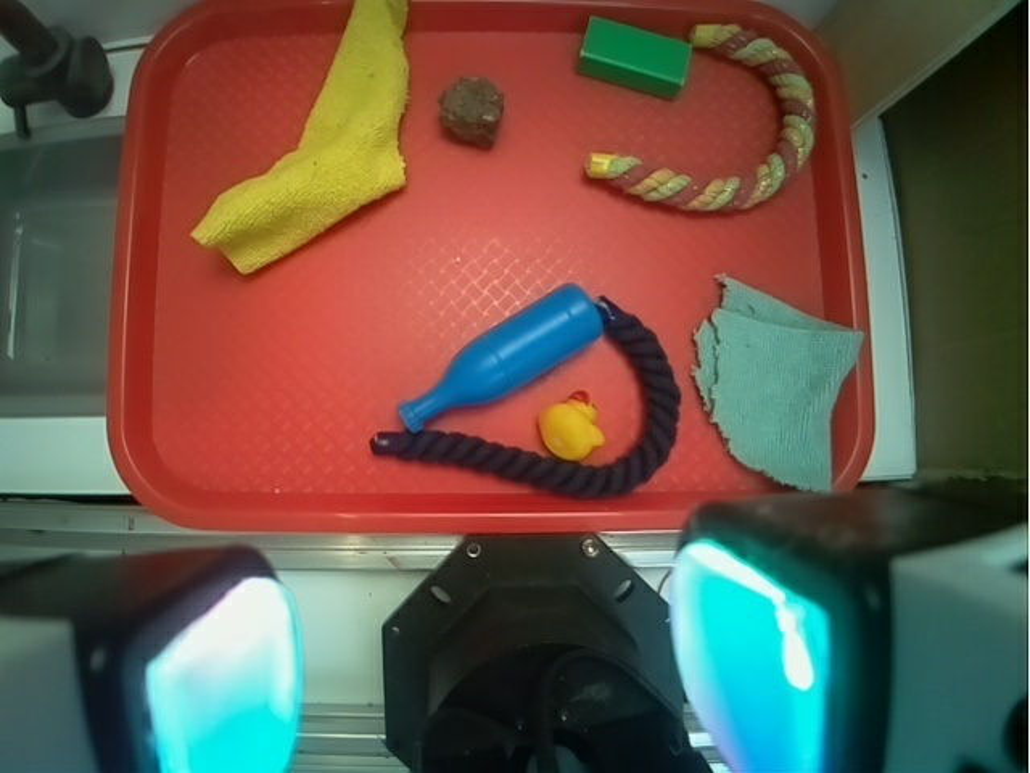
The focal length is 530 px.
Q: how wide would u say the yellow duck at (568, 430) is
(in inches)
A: 1.2 inches
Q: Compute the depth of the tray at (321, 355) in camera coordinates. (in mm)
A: 289 millimeters
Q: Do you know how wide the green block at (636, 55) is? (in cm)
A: 3.4 centimeters
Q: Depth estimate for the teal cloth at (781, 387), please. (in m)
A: 0.286 meters
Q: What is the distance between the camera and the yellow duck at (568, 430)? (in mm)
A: 268 millimeters
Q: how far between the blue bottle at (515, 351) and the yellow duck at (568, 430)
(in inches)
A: 1.9 inches
